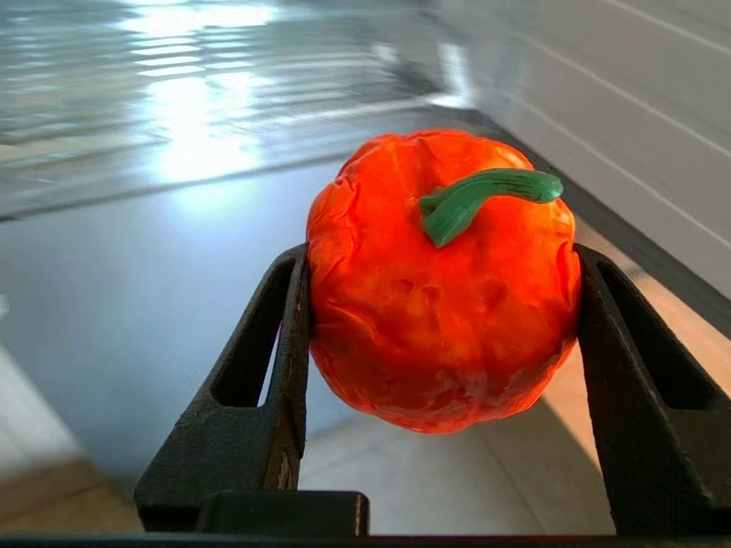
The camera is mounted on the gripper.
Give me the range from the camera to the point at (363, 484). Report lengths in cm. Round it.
103 cm.
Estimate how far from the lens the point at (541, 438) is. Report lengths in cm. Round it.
109 cm.
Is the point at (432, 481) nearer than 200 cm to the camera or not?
Yes.
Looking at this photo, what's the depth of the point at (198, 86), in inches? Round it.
20 in.
